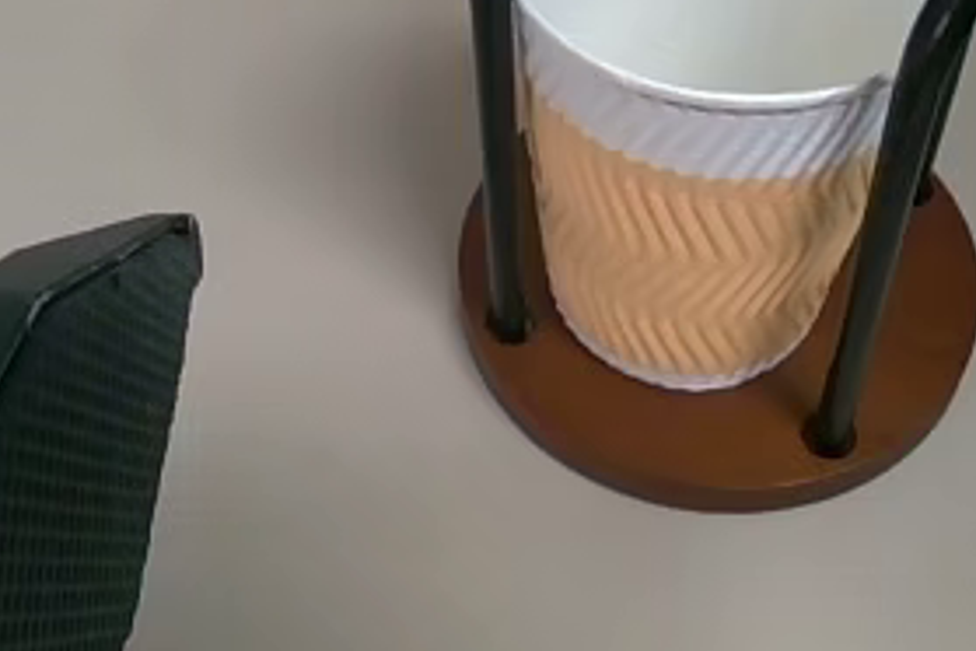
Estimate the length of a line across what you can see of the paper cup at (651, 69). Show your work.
Real size ≈ 5.6 cm
Endpoints: (519, 19), (872, 154)
Size in the image = sqrt((872 - 519)^2 + (154 - 19)^2) = 378 px
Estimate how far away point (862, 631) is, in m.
0.24
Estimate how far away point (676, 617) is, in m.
0.24
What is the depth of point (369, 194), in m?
0.30
